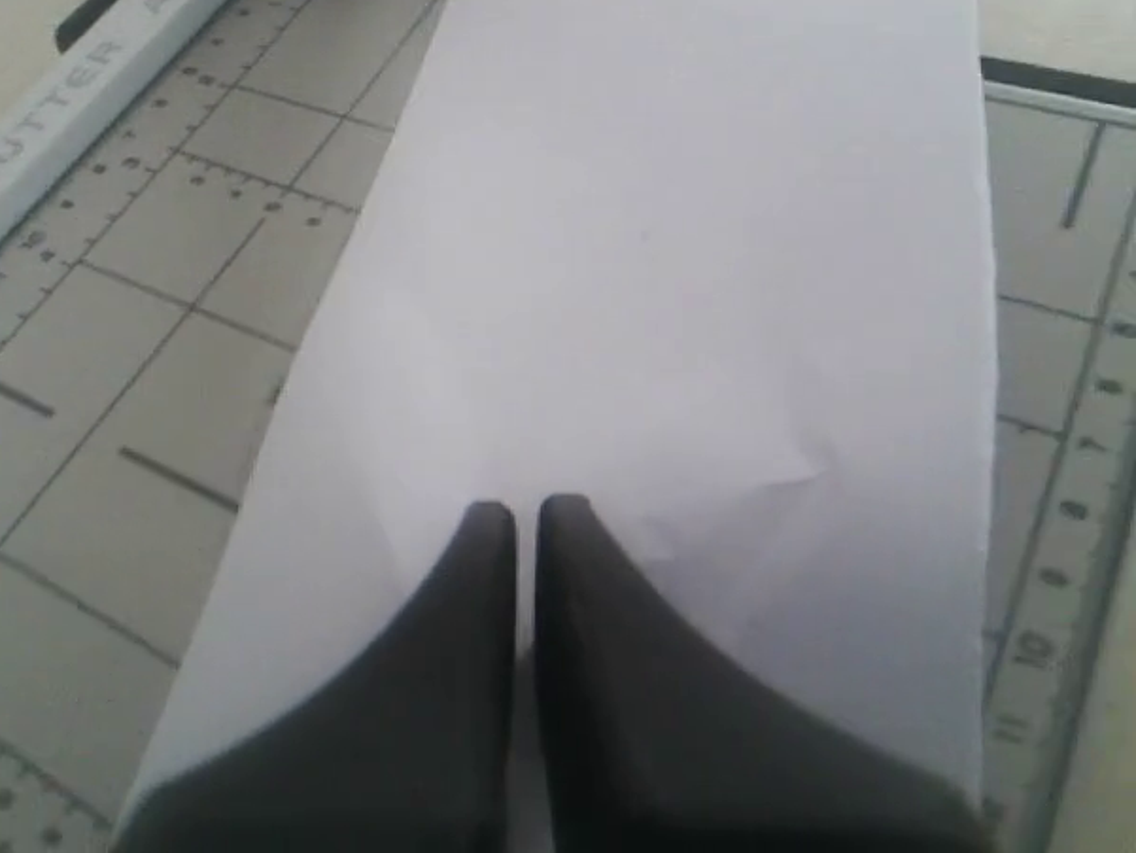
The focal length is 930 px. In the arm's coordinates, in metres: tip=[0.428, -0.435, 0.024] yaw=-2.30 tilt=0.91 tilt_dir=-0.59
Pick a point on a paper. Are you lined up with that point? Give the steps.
Paper: at (668, 267)
Where the gripper would land if it went straight down: (550, 621)
Gap right in the image ≈ 0.020 m
Gap up in the image ≈ 0.058 m
Image right, in the arm's axes = (cos(yaw), sin(yaw)) = (cos(-2.30), sin(-2.30)) = (-0.666, -0.746)
Image up, in the arm's axes = (-sin(yaw), cos(yaw)) = (0.746, -0.666)
Move = gap right × image right + gap up × image up = 0.020 × (-0.666, -0.746) + 0.058 × (0.746, -0.666) = (0.030, -0.054) m
Goal = tip + move = (0.428, -0.435) + (0.030, -0.054) = (0.458, -0.489) m
Length of the move = √(0.030² + (-0.054)²) = 0.062 m
Lined up (within 0.02 m)? 0.062 ≥ 0.02, so no
